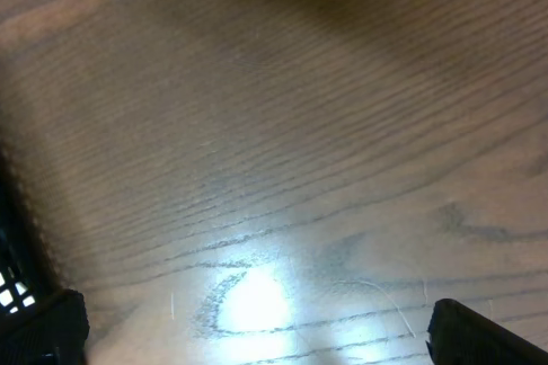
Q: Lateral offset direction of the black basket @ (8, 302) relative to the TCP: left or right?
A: That's left.
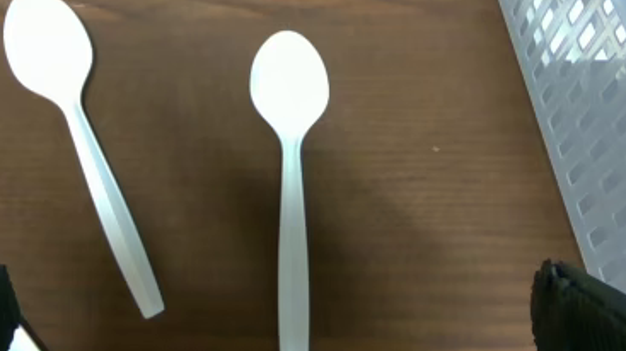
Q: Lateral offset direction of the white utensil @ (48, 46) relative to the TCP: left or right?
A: That's left.
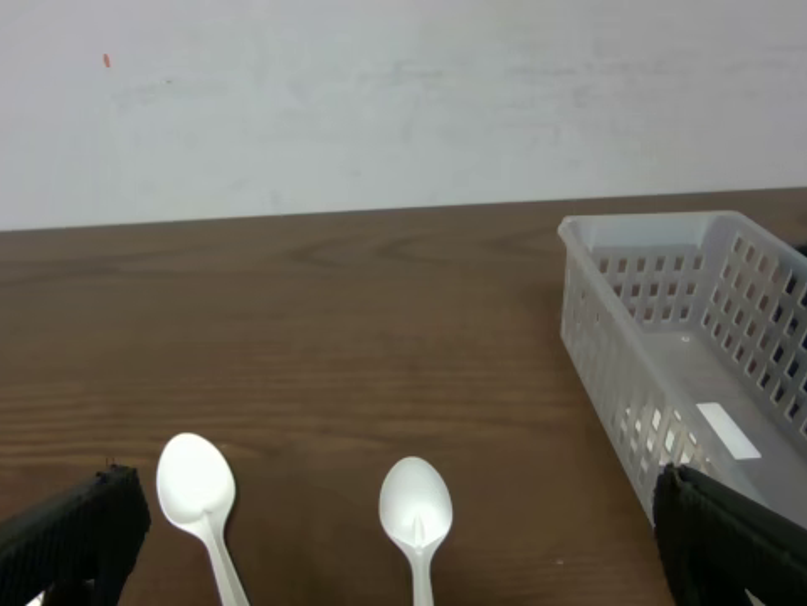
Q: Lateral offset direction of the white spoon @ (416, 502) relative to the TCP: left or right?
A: That's right.
